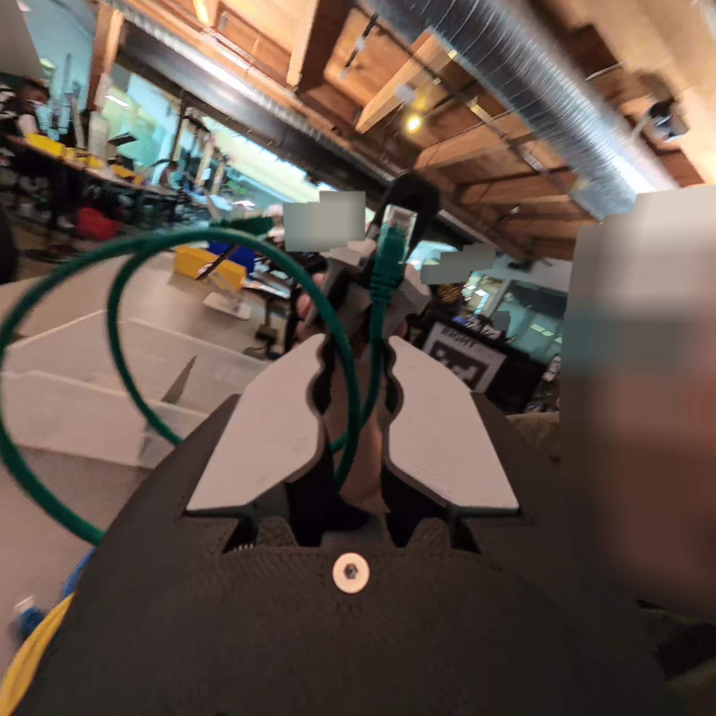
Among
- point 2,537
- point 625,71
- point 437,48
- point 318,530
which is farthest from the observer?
point 437,48

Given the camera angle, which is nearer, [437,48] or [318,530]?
[318,530]

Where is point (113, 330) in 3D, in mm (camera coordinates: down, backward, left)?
(-12, -141, 111)

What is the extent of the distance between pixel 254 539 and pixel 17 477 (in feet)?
0.43

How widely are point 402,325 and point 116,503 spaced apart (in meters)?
0.36

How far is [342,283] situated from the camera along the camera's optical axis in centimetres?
20.5

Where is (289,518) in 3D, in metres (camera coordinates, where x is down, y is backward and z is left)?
(0.036, -0.069, 0.015)

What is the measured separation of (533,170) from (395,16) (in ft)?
11.86

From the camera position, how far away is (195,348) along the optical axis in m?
0.53

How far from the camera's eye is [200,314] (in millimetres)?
1034

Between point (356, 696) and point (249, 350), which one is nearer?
point (356, 696)

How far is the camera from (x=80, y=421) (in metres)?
0.34

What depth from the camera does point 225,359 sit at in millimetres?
548

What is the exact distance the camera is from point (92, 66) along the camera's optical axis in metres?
4.43

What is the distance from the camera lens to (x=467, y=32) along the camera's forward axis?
1.92 meters

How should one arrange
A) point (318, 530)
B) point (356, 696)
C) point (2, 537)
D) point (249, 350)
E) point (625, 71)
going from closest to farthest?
point (356, 696) < point (2, 537) < point (318, 530) < point (249, 350) < point (625, 71)

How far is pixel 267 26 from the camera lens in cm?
433.5

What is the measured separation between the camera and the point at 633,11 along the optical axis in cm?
170.0

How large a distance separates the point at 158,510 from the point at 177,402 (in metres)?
0.52

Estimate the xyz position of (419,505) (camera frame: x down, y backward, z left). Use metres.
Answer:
(0.033, -0.068, -0.014)

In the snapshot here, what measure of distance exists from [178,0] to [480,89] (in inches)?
174.77

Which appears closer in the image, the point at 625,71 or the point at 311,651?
the point at 311,651

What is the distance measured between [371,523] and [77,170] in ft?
14.56
